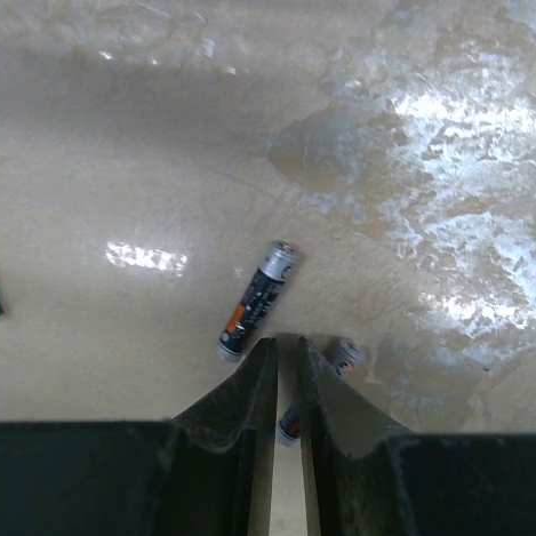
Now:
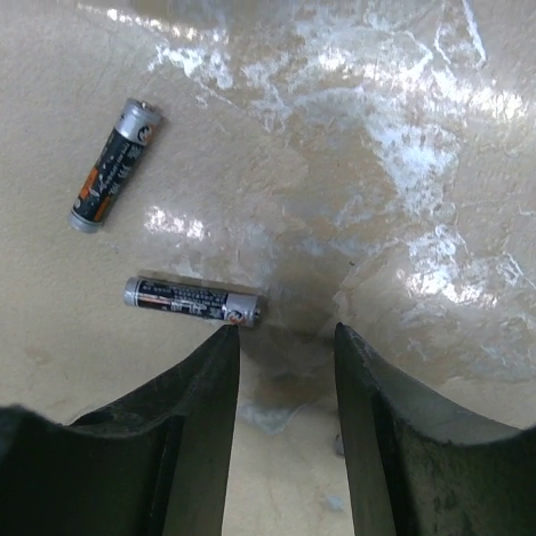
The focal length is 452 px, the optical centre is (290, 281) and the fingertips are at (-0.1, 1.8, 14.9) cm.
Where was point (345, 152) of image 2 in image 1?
[475, 270]
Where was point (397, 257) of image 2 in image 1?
[530, 360]
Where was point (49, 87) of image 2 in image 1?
[195, 235]
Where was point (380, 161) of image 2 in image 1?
[509, 275]
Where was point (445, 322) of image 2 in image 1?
out of view
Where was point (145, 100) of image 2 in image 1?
[284, 239]
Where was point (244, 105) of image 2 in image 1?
[377, 237]
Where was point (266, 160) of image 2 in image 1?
[400, 283]
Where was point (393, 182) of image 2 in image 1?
[523, 292]
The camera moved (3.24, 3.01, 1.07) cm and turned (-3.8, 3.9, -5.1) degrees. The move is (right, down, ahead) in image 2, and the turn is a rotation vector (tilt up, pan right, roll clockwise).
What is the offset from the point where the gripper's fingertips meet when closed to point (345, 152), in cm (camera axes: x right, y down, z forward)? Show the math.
Same point in image 1: (475, 270)
Lens distortion: small
Without the rotation = (475, 270) rotated by (3.8, -3.9, 5.1) degrees = (442, 255)
Shift in y = 255 − 152 = 103 px
Pixels from centre = 255 − 281 = -26 px
Depth = (focal length × move down − pixels from centre × move ahead) / shift = (452 × 3.01 − (-26) × 1.07) / 103 = (1360.52 − (-27.82)) / 103 = 1388.34 / 103 = 13.5 cm
Right of the camera = (x − centre x) × depth / focal length = (345 − 290) × 13.5 / 452 = 1.6 cm
Down from the camera = (y − centre y) × depth / focal length = (152 − 281) × 13.5 / 452 = -3.9 cm
From the fingertips = (right, down, depth) − fingertips = (1.6, -3.9, 13.5) − (-0.1, 1.8, 14.9) = (1.7, -5.7, -1.4) cm
Is that point where the fingertips would close? no
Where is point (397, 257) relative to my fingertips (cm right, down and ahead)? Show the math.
Same point in image 1: (530, 360)
Lens distortion: small
Without the rotation = (530, 360) rotated by (3.8, -3.9, 5.1) degrees = (483, 346)
Shift in y = 346 − 257 = 89 px
Pixels from centre = 346 − 281 = 65 px
Depth = (focal length × move down − pixels from centre × move ahead) / shift = (452 × 3.01 − 65 × 1.07) / 89 = (1360.52 − 69.55) / 89 = 1290.97 / 89 = 14.5 cm
Right of the camera = (x − centre x) × depth / focal length = (397 − 290) × 14.5 / 452 = 3.4 cm
Down from the camera = (y − centre y) × depth / focal length = (257 − 281) × 14.5 / 452 = -0.8 cm
From the fingertips = (right, down, depth) − fingertips = (3.4, -0.8, 14.5) − (-0.1, 1.8, 14.9) = (3.5, -2.6, -0.4) cm
Is that point where the fingertips would close? no
